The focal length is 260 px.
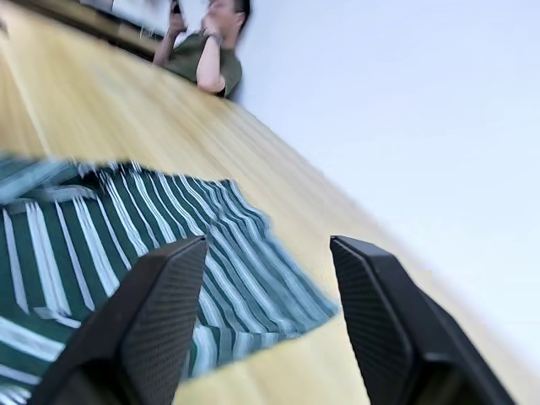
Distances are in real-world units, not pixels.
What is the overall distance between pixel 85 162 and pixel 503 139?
0.80 metres

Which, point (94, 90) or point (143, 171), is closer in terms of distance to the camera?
point (143, 171)

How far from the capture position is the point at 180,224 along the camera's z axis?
29.4 cm

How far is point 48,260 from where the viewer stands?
19.0 cm

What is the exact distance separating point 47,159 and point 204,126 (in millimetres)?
393

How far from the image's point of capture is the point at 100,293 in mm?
192

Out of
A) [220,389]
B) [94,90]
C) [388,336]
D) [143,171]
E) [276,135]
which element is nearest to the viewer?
[388,336]

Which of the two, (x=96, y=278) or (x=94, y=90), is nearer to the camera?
(x=96, y=278)

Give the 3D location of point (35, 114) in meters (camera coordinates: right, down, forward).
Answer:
(-0.297, -0.130, 0.322)

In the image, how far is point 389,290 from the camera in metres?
0.06

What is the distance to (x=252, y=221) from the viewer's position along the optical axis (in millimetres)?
387

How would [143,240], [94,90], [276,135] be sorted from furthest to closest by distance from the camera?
[276,135] > [94,90] > [143,240]

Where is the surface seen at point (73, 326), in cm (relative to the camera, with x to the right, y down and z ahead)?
(-12.8, 7.2, 16.7)

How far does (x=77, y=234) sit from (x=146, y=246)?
55 millimetres

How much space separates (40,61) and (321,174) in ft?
2.45

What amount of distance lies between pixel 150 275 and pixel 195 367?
15.8cm

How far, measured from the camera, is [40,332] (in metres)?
0.15

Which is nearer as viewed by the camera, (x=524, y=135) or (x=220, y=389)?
(x=220, y=389)

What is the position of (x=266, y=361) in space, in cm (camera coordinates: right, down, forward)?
(-0.3, 12.7, 22.6)

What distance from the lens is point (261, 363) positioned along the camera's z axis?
22.2 cm

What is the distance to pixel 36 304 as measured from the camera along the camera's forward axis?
165 mm

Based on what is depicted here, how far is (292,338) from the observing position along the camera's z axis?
0.26 m

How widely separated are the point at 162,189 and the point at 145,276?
11.31 inches
